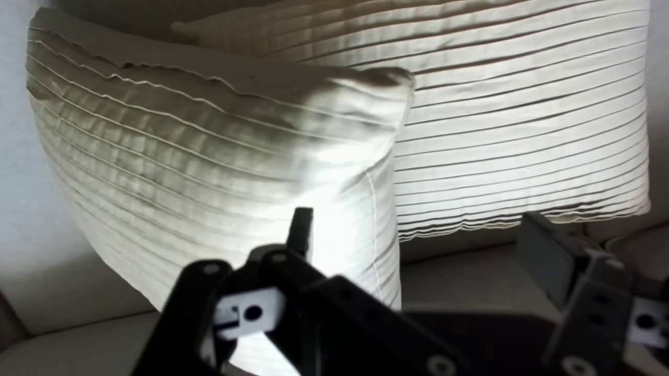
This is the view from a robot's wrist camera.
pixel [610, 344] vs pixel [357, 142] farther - pixel [357, 142]
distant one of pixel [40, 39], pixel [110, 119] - pixel [40, 39]
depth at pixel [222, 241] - 220 millimeters
